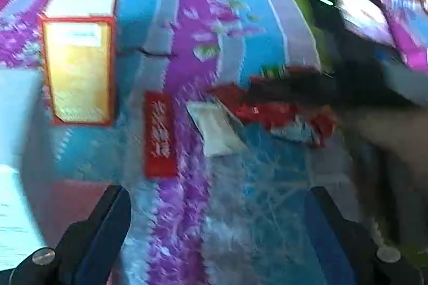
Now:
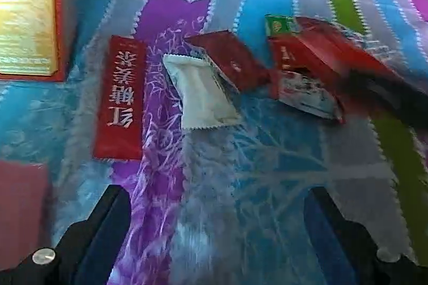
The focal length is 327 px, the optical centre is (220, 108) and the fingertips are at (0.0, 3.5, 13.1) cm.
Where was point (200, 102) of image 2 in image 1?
[216, 136]
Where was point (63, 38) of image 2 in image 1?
[112, 94]
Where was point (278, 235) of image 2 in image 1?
[275, 223]
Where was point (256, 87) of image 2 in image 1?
[256, 123]
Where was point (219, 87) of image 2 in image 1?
[229, 124]
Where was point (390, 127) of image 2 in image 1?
[359, 145]
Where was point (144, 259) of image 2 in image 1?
[186, 239]
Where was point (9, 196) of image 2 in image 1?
[83, 208]
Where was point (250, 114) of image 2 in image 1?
[252, 143]
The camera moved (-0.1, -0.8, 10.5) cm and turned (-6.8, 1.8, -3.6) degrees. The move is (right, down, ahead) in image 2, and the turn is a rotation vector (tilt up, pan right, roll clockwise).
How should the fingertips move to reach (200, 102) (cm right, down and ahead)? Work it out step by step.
In image 1: (216, 136)
Lens distortion: small
Corrected for the turn = (216, 136) rotated by (6.8, -1.8, 3.6) degrees = (205, 97)
Shift in x = 205 − 200 = 5 px, too small to triangulate
Depth by eye ≈ 26.1 cm
Right of the camera = (x − centre x) × depth ÷ focal length = (200 − 220) × 26.1 ÷ 327 = -1.6 cm
Down from the camera = (y − centre y) × depth ÷ focal length = (102 − 108) × 26.1 ÷ 327 = -0.5 cm
Offset = (right, down, depth) − fingertips = (-1.6, -0.5, 26.1) − (0.0, 3.5, 13.1) = (-1.6, -4.0, 13.0) cm
Would closing now pinch that exact spot? no
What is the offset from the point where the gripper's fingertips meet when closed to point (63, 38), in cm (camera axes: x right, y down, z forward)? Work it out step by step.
In image 1: (112, 94)
Lens distortion: too large to triangulate
Depth by eye ≈ 23.8 cm
Right of the camera ≈ -12.7 cm
Down from the camera ≈ -5.7 cm
Offset = (right, down, depth) − fingertips = (-12.7, -5.7, 23.8) − (0.0, 3.5, 13.1) = (-12.7, -9.2, 10.7) cm
Would closing now pinch that exact spot? no
